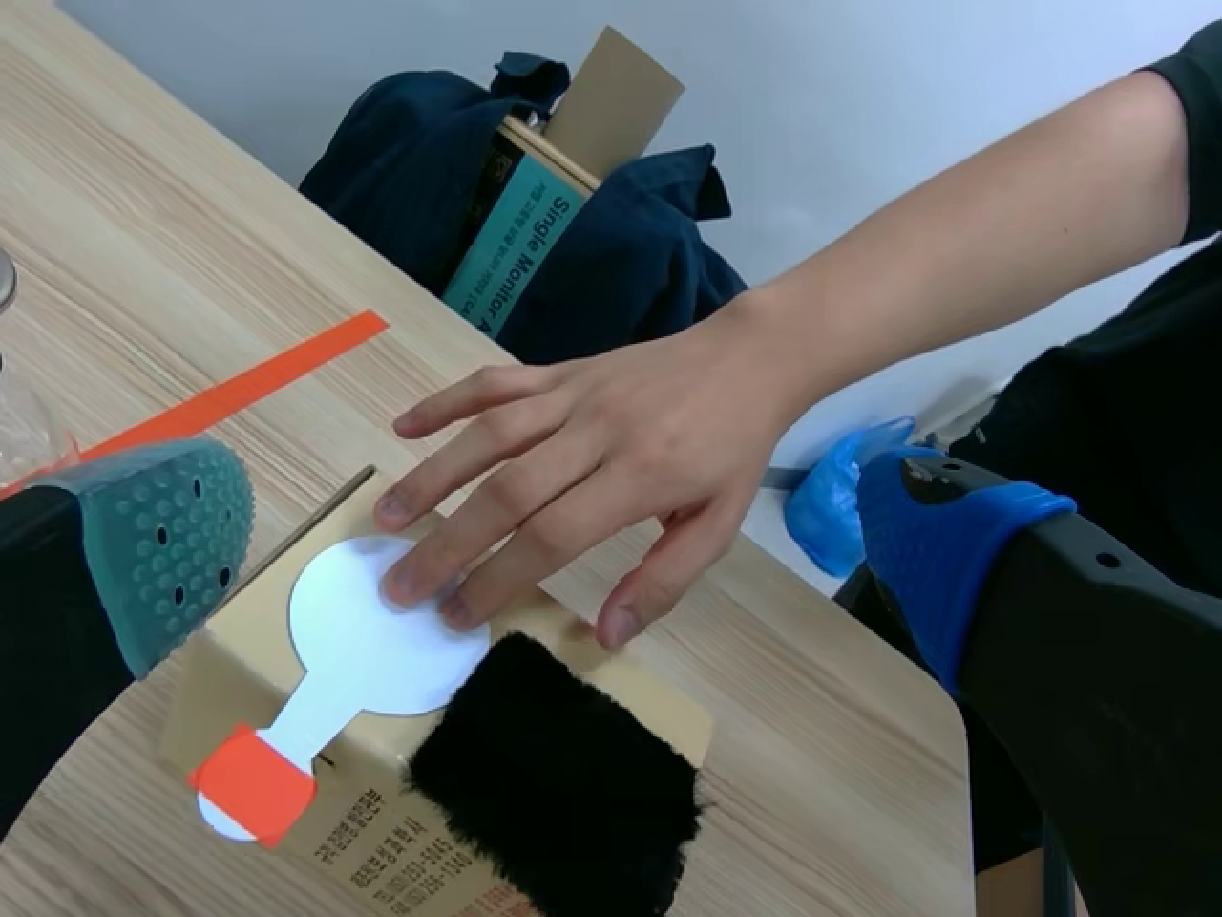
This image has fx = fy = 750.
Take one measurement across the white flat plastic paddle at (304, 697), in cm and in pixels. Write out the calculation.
Physical size ≈ 8.2 cm
Endpoints: (197, 794), (404, 609)
Size in pixels = √((404 - 197)² + (794 - 609)²) = 278 px
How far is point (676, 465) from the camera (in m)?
0.267
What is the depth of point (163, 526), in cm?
9.0
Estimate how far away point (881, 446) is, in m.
1.890
